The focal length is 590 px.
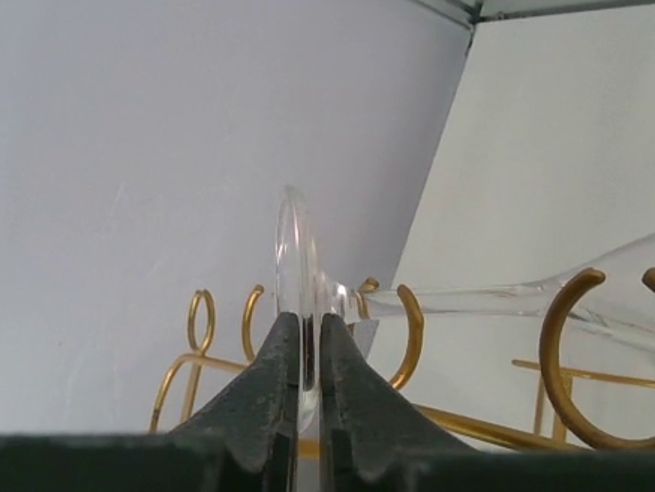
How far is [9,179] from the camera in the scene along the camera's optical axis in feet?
1.862

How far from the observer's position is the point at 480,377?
56.7 cm

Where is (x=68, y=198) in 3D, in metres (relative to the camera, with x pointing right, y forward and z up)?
(-0.267, 0.597, 0.048)

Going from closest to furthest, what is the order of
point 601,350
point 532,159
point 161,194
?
point 601,350 < point 532,159 < point 161,194

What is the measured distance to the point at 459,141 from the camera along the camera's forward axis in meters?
0.671

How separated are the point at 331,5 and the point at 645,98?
34.7 cm

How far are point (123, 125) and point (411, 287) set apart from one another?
0.364 meters

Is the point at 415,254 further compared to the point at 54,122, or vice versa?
the point at 415,254

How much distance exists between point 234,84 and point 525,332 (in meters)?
0.394

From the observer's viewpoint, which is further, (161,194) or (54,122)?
(161,194)

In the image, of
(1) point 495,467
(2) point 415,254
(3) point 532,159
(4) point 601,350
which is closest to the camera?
(1) point 495,467

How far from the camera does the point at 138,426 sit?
27.61 inches

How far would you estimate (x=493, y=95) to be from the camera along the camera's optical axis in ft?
2.093

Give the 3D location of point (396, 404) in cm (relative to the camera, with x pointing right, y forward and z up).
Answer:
(1.0, 8.8, -2.4)

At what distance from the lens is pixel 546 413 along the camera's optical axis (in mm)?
495

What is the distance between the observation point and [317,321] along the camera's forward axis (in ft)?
0.441

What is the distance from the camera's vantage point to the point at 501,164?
0.604 metres

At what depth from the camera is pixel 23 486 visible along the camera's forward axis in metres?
0.032

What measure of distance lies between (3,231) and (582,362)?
0.552m

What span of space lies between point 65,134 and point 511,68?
46.4 centimetres

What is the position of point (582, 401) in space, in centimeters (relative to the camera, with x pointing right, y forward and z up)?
(20.4, 46.9, -12.5)

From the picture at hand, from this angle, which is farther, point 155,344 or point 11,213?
point 155,344

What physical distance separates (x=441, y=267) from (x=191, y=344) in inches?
11.57
